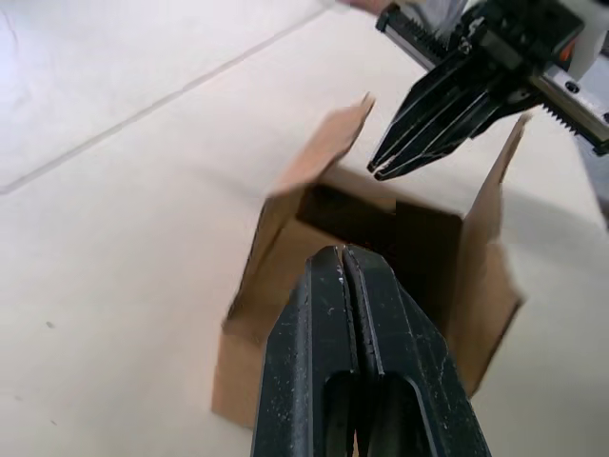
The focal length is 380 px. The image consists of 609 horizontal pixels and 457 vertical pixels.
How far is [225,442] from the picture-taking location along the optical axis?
0.449 feet

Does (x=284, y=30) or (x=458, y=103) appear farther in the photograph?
(x=284, y=30)

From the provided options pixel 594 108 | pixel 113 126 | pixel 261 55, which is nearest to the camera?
pixel 594 108

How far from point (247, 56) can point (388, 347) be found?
38.9 centimetres

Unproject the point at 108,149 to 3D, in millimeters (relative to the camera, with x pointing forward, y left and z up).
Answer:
(242, 127, 51)

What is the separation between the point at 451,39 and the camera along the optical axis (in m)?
0.172

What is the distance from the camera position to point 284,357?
0.060 m

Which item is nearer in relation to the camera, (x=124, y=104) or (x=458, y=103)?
(x=458, y=103)

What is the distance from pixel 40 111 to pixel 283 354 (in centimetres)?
27.9

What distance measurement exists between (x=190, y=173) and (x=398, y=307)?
0.675 feet

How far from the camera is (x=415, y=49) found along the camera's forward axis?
0.180 metres

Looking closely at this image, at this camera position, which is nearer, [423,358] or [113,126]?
[423,358]

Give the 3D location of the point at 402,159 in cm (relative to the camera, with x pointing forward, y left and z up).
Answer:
(14.4, -3.8, 2.6)

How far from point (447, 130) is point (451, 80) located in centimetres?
2.4

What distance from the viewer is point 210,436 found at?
0.137 m

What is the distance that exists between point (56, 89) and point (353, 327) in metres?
0.308

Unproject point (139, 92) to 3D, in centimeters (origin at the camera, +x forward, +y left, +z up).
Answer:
(29.4, 13.0, 10.7)

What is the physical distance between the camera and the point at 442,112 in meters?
0.153

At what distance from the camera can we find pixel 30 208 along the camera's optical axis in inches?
7.62

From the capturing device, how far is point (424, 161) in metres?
0.147

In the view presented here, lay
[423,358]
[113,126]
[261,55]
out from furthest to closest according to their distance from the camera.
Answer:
[261,55]
[113,126]
[423,358]

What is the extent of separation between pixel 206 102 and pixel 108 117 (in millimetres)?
77

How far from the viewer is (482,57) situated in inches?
6.31
